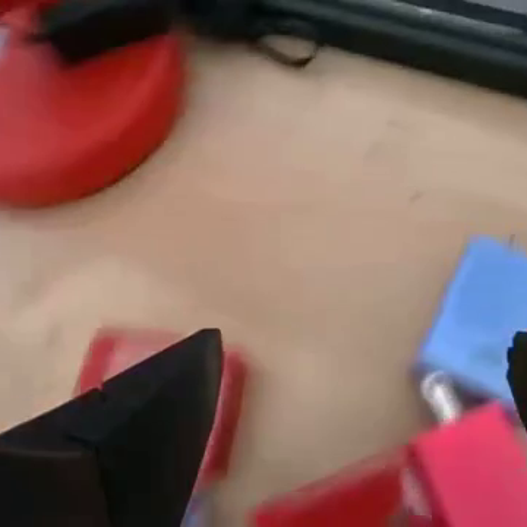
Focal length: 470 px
**Question:** Which way do you tap the red block @ (230, 404), left or right in this view, to open the gap between it and the blue block @ (498, 314)? Answer in JSON.
**Answer:** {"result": "left"}

**Question:** Suppose the blue block @ (498, 314) is moved to where the red block @ (230, 404) now sits. Which way does it go in the image, left or right? Answer in JSON.
**Answer:** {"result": "left"}

**Question:** If y grows downward from the top of the photo, does the red block @ (230, 404) have a smaller y than the blue block @ (498, 314)? Answer in JSON.
**Answer:** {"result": "no"}

**Question:** Scanning the photo bottom row first and moving up, which gets encountered earlier, the blue block @ (498, 314) or the red block @ (230, 404)? Answer in JSON.
**Answer:** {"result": "the red block"}

